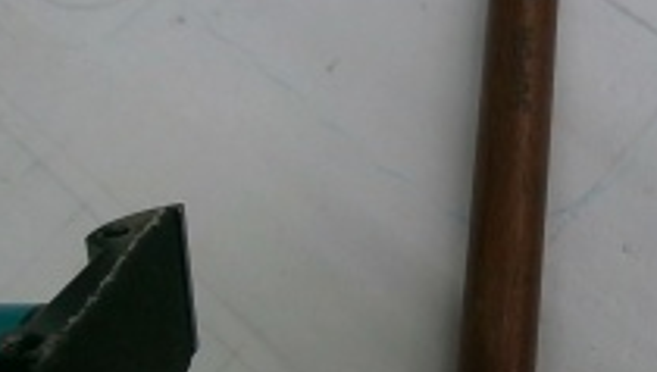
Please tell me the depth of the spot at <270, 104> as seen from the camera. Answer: 0.185m.
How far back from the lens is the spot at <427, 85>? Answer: 0.178m.
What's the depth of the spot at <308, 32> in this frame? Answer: 0.189m.
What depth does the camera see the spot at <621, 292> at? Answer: 0.154m.
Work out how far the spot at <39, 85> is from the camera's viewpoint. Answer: 0.200m.
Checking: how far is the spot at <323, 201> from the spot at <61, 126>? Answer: 0.078m.
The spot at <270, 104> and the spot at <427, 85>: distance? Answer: 0.042m.
